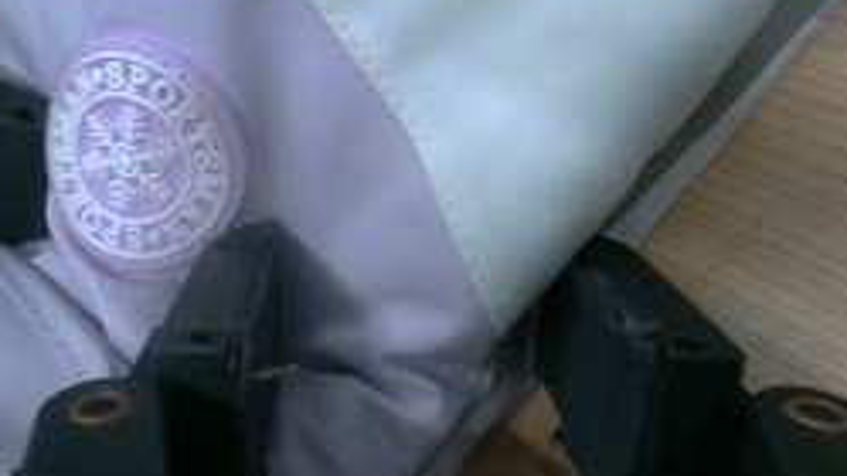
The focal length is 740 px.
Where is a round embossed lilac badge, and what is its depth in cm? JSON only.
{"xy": [147, 130], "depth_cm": 9.0}
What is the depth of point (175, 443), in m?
0.071
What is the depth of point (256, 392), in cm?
7.7
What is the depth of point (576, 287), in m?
0.085
